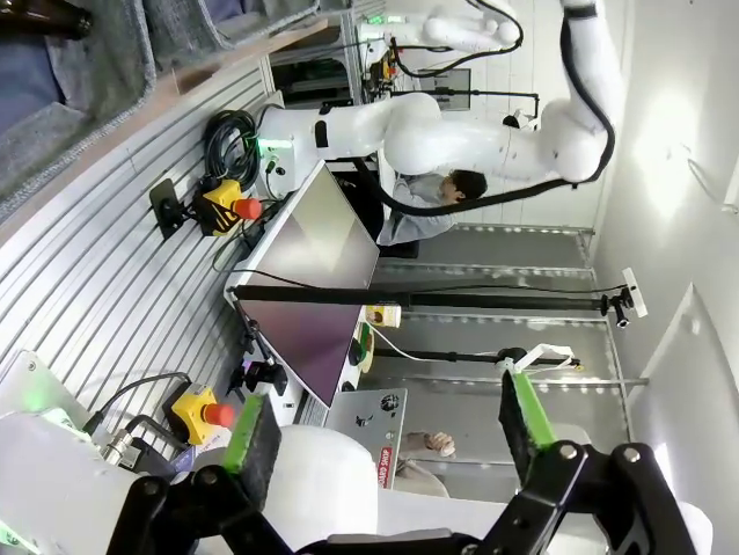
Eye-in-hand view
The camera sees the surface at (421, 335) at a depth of 3.47 metres.
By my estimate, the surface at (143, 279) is 0.57 metres from the camera.
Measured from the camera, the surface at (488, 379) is 2.98 metres away.
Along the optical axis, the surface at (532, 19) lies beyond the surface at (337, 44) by 1.02 metres.
